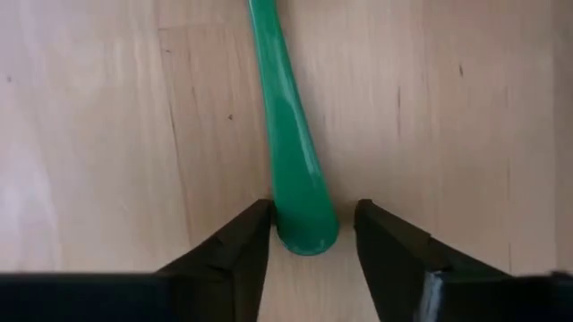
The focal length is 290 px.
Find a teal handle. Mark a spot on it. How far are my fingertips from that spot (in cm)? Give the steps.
Where the fingertips would meet: pixel (313, 208), depth ~ 10.9 cm
Teal handle: pixel (307, 222), depth ~ 9.8 cm
Ahead = object depth - fingertip depth = 9.8 - 10.9 = -1.1 cm
Right of the fingertips ~ -0.3 cm
Down from the fingertips ~ 0.3 cm
Total distance = sqrt(ahead**2 + right**2 + down**2) = sqrt((-1.1)**2 + (-0.3)**2 + 0.3**2) = 1.2 cm
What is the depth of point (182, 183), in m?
0.102
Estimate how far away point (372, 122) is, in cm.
10.3
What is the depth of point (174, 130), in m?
0.100
